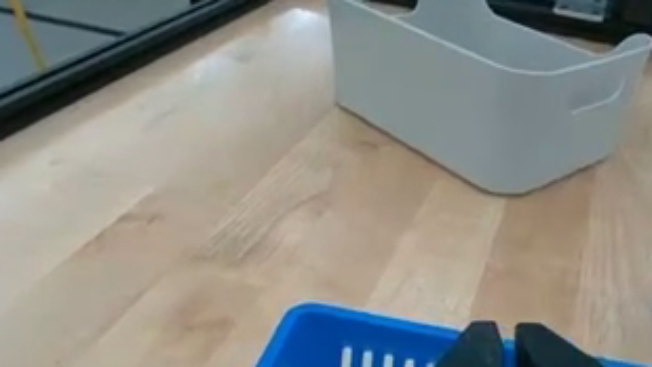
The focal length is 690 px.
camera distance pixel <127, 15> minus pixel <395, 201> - 308.2 cm
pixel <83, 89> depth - 51.9 cm
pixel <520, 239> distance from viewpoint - 37.2 cm
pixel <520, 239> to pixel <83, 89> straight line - 32.7 cm
